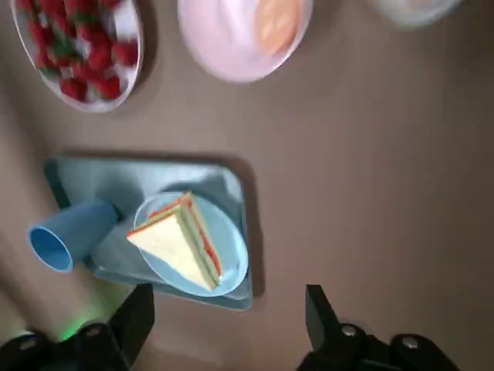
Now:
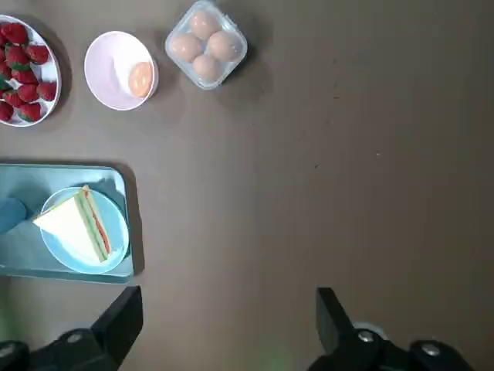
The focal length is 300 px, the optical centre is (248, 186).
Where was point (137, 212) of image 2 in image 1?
[257, 221]
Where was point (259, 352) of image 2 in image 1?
out of view
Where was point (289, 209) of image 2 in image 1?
out of view
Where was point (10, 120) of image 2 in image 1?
[84, 99]
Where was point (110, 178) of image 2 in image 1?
[220, 178]
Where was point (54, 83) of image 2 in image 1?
[134, 39]
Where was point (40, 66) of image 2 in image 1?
[112, 14]
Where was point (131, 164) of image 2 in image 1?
[250, 160]
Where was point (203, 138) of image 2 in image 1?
[378, 118]
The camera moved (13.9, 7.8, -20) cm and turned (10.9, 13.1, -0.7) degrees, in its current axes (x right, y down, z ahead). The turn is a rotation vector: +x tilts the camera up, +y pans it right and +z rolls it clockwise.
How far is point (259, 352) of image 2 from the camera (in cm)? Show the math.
In image 1: out of view, so can't triangulate
Depth ≈ 64.4 cm
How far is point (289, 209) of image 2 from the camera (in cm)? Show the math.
In image 1: out of view, so can't triangulate
Depth ≈ 54.8 cm
